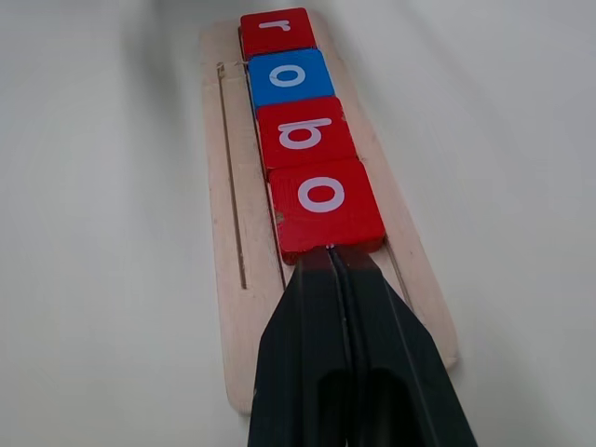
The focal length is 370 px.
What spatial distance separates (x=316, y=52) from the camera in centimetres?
15.7

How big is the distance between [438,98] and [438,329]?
0.340 feet

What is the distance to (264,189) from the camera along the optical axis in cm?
12.8

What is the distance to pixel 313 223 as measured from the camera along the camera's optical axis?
0.106 meters

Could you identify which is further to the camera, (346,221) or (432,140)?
(432,140)

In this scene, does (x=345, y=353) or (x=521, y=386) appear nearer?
(x=345, y=353)

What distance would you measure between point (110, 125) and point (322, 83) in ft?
0.304

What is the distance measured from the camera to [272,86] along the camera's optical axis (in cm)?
14.7

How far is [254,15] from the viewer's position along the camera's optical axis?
17.4 centimetres

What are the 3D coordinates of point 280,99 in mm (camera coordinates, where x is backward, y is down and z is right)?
(-142, -48, -5)

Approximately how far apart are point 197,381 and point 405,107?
0.431 ft

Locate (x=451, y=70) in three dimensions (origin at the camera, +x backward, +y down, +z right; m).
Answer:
(-0.169, -0.071, 0.073)

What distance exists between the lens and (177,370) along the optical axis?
104 millimetres

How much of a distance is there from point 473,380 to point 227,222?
8.6 cm

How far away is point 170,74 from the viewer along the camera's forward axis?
0.572ft

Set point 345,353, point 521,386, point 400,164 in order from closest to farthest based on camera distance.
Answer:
point 345,353 → point 521,386 → point 400,164

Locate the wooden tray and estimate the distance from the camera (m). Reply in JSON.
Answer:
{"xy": [235, 307], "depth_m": 0.109}

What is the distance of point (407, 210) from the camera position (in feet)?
0.409
